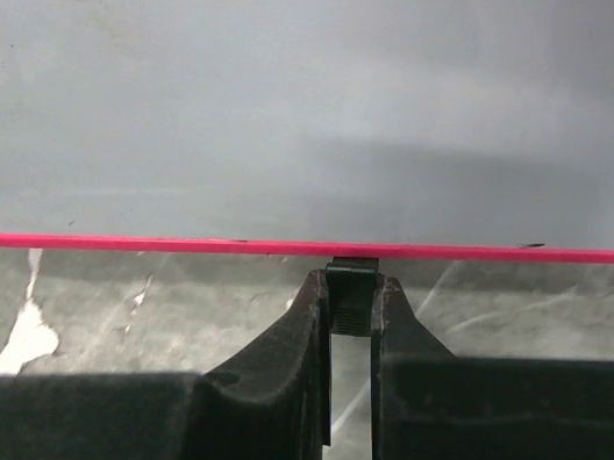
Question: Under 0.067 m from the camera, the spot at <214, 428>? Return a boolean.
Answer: True

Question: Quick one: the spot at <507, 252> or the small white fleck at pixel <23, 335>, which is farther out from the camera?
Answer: The small white fleck at pixel <23, 335>

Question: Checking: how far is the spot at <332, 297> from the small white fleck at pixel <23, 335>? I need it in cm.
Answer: 10.8 cm

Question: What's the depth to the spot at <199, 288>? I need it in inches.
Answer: 6.9 in

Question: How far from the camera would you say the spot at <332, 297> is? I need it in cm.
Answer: 14.5 cm

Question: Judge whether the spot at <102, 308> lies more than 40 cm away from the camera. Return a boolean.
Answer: False

